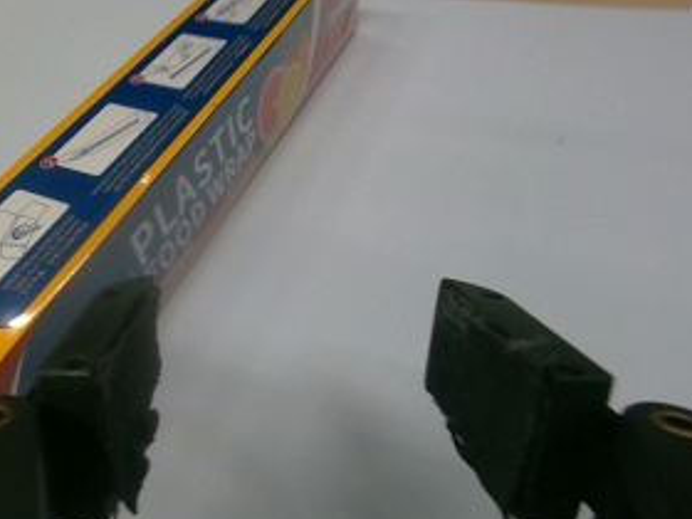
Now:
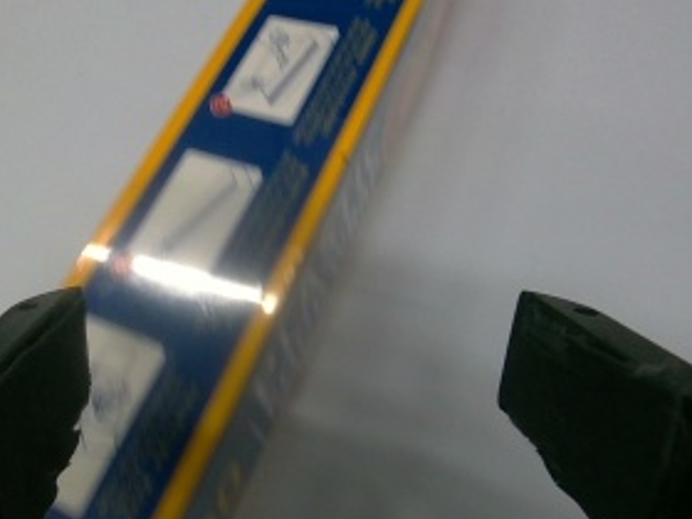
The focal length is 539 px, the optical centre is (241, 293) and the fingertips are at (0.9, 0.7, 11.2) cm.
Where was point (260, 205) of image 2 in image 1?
[152, 130]
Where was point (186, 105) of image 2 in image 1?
[113, 78]
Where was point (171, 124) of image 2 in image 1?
[100, 89]
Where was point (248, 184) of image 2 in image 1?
[147, 119]
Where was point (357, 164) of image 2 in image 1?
[229, 115]
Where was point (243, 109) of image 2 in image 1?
[151, 81]
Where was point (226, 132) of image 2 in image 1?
[137, 93]
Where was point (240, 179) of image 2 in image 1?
[143, 117]
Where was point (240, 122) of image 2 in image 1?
[148, 88]
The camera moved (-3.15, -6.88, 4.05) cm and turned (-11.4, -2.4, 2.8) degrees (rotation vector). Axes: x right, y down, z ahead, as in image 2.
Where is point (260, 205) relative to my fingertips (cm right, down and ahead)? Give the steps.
Same point in image 1: (152, 130)
Lens distortion: small
Corrected for the turn = (152, 130) rotated by (11.4, 2.4, -2.8) degrees = (157, 10)
Parallax in y = 10 − 205 = -195 px
Pixels from centre = 10 − 293 = -283 px
Depth = (focal length × move down − pixels from centre × move ahead) / parallax = (539 × (-6.88) − (-283) × 4.05) / (-195) = (-3708.32 − (-1146.15)) / (-195) = -2562.17 / (-195) = 13.1 cm
Right of the camera = (x − centre x) × depth / focal length = (260 − 241) × 13.1 / 539 = 0.5 cm
Down from the camera = (y − centre y) × depth / focal length = (205 − 293) × 13.1 / 539 = -2.1 cm
Offset = (right, down, depth) − fingertips = (0.5, -2.1, 13.1) − (0.9, 0.7, 11.2) = (-0.4, -2.8, 1.9) cm
Would the fingertips close on that exact spot? no
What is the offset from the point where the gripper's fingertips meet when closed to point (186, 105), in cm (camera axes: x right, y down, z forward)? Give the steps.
Same point in image 1: (113, 78)
Lens distortion: small
Corrected for the turn = (113, 78) rotated by (11.4, 2.4, -2.8) degrees = (110, -49)
Parallax in y = -49 − 105 = -154 px
Pixels from centre = -49 − 293 = -342 px
Depth = (focal length × move down − pixels from centre × move ahead) / parallax = (539 × (-6.88) − (-342) × 4.05) / (-154) = (-3708.32 − (-1385.1)) / (-154) = -2323.22 / (-154) = 15.1 cm
Right of the camera = (x − centre x) × depth / focal length = (186 − 241) × 15.1 / 539 = -1.5 cm
Down from the camera = (y − centre y) × depth / focal length = (105 − 293) × 15.1 / 539 = -5.3 cm
Offset = (right, down, depth) − fingertips = (-1.5, -5.3, 15.1) − (0.9, 0.7, 11.2) = (-2.4, -6.0, 3.9) cm
Would the fingertips close on that exact spot? no
